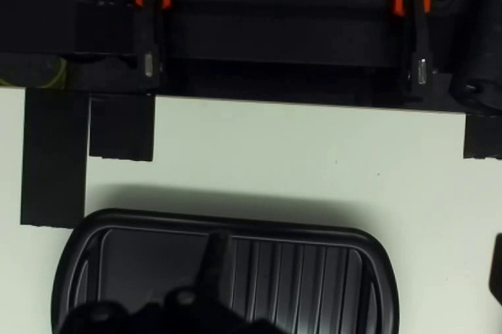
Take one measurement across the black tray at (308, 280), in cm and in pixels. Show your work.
Actual size: about 25.2 cm
Opposite edges: (58, 266), (397, 300)
Size in the image = sqrt((397 - 58)^2 + (300 - 266)^2) = 341 px
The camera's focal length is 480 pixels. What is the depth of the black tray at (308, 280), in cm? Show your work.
Depth = focal length * actual size / size in the image = 480 * 25.2 / 341 = 35.5 cm
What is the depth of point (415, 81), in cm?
36.8
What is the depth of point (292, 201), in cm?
38.0
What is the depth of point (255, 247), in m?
0.378
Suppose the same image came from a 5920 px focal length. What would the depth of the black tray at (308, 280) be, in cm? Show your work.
Depth = focal length * actual size / size in the image = 5920 * 25.2 / 341 = 437.5 cm
